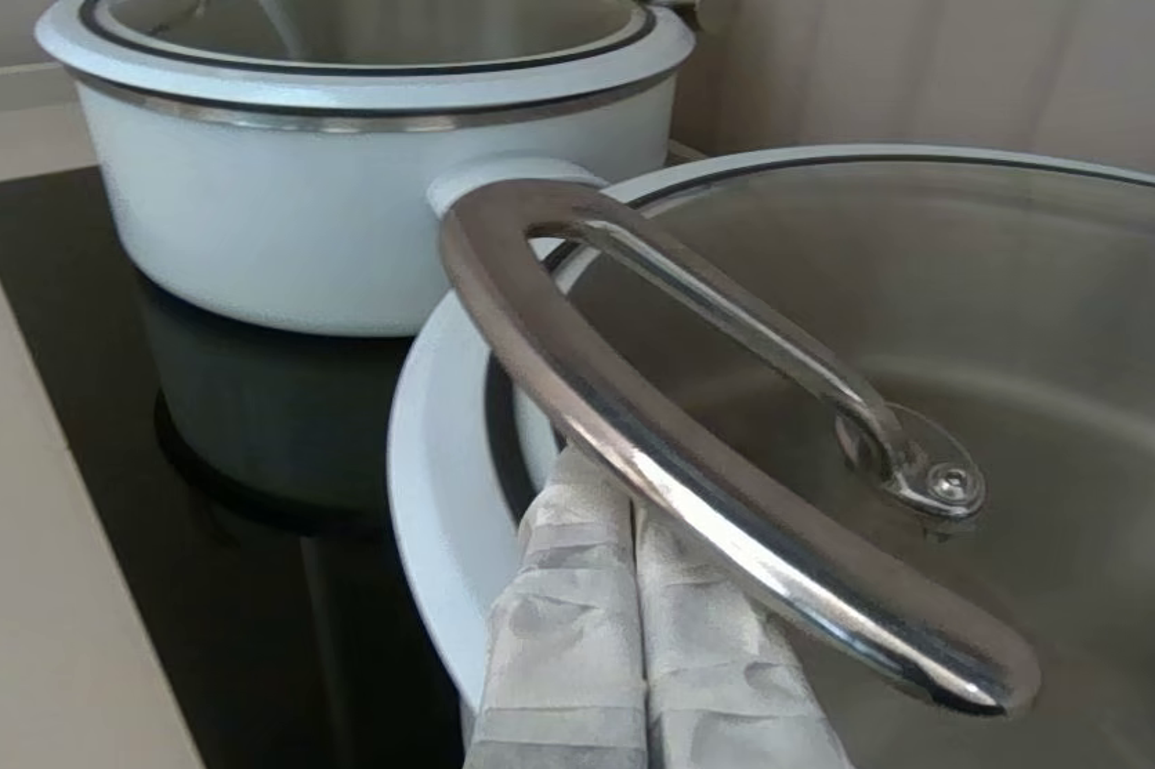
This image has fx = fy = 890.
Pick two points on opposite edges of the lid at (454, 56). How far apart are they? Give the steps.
Physical size ≈ 29.2 cm
Opposite edges: (54, 56), (685, 56)
Size in pixels = 685 − 54 = 631 px
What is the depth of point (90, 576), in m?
0.317
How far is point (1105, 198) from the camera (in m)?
0.334
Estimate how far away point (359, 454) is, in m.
0.374
